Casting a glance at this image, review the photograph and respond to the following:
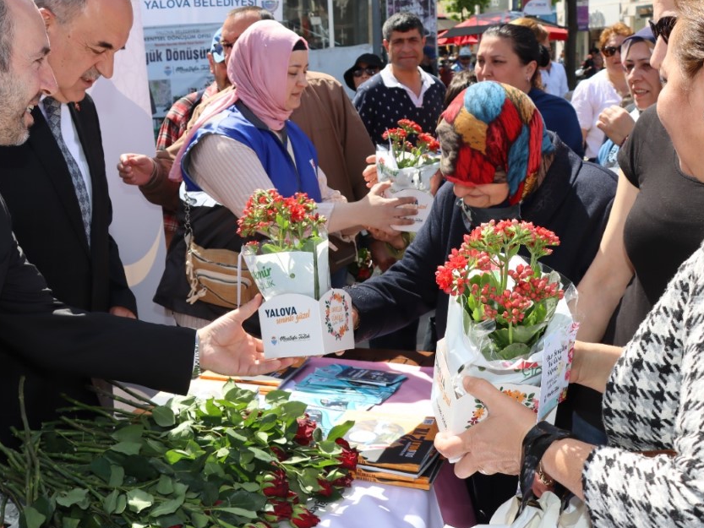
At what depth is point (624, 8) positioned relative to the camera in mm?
35579

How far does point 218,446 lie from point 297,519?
0.27 meters

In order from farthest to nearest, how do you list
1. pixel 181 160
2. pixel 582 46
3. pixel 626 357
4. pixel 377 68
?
pixel 582 46
pixel 377 68
pixel 181 160
pixel 626 357

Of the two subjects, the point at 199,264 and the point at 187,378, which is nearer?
the point at 187,378

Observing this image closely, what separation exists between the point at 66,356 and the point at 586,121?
5707 mm

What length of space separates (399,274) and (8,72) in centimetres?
140

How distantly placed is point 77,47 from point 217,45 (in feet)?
7.71

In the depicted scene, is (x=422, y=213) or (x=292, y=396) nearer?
(x=292, y=396)

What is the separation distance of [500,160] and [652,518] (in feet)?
4.25

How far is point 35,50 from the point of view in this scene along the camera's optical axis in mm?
1808

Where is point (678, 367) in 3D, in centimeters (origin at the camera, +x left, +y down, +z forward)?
(-51, 16, 140)

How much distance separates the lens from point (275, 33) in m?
3.14

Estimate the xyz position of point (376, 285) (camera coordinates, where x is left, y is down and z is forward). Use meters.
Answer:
(-0.08, 0.07, 2.70)

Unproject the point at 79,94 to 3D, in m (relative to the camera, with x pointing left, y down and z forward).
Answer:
(0.91, -0.57, 2.76)

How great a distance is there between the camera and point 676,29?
1505 mm

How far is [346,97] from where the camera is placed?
491 cm

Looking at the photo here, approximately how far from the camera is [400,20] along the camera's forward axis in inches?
237

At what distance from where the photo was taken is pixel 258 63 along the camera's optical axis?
3073 mm

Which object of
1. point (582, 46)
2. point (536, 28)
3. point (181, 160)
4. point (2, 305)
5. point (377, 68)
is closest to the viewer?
point (2, 305)

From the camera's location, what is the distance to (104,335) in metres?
2.19

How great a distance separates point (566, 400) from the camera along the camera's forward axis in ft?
7.75

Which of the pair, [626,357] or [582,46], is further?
[582,46]

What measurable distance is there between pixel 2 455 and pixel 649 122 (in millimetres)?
1917
